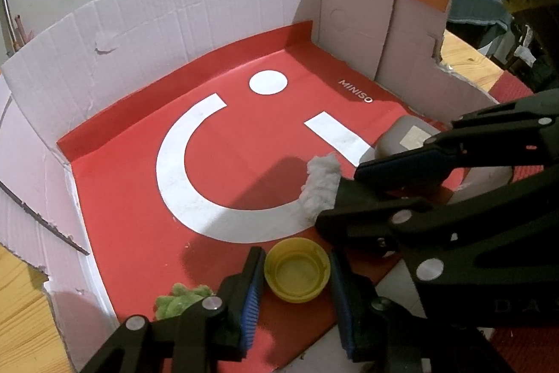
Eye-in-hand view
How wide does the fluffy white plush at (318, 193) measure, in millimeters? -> The fluffy white plush at (318, 193): about 17 millimeters.
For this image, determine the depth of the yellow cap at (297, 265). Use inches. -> Close to 4.7 inches.
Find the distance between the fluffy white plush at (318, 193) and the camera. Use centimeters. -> Estimated at 12.9 centimeters.
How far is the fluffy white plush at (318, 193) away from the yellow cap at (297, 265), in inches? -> My estimate is 1.4 inches.
